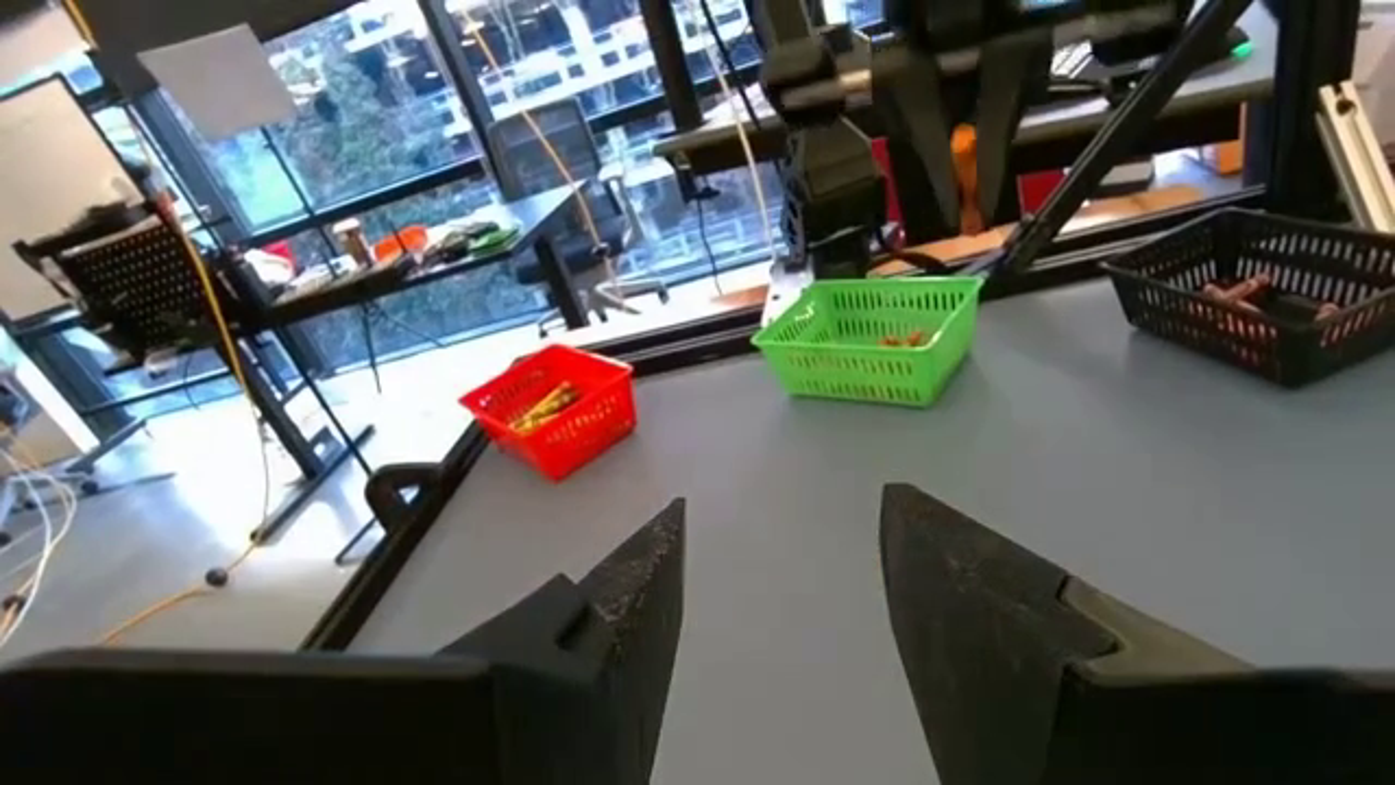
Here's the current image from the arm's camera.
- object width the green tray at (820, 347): 17 centimeters.
